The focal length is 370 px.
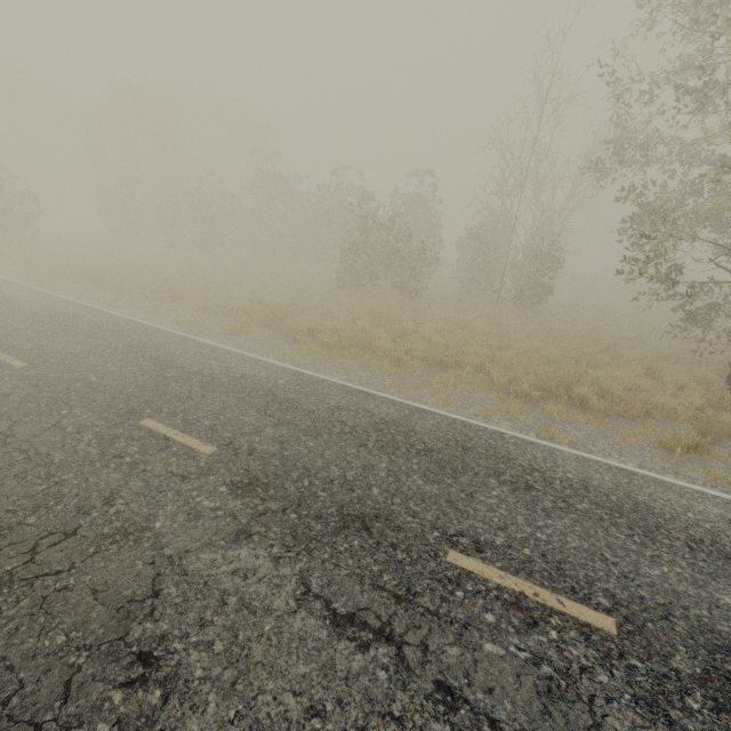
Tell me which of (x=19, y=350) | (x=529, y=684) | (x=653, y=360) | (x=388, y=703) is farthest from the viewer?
(x=653, y=360)

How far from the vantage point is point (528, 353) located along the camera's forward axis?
12250mm

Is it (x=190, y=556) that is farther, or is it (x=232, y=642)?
(x=190, y=556)

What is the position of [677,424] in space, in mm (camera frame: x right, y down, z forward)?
(7512, 1414, 8789)

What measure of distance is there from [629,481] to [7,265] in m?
24.3

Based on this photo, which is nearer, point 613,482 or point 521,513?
point 521,513

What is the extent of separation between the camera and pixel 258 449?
18.0 feet

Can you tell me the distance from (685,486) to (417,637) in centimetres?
564

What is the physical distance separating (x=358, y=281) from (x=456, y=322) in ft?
19.8

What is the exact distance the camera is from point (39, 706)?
2568 mm

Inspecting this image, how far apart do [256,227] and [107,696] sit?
30.2 metres

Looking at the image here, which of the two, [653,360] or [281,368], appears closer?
[281,368]

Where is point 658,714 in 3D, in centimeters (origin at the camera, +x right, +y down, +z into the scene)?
(231, 275, 288)

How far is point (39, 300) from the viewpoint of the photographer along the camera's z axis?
1152 cm

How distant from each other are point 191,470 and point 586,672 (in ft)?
15.6

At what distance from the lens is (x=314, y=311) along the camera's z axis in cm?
1448

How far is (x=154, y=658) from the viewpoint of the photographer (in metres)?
2.89

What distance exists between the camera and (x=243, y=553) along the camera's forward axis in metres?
3.82

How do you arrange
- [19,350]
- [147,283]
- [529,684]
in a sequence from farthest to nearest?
1. [147,283]
2. [19,350]
3. [529,684]

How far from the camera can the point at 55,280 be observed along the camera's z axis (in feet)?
49.8

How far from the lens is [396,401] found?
7.80 meters

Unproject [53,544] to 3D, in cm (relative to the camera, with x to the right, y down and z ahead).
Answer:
(-317, 181, 371)
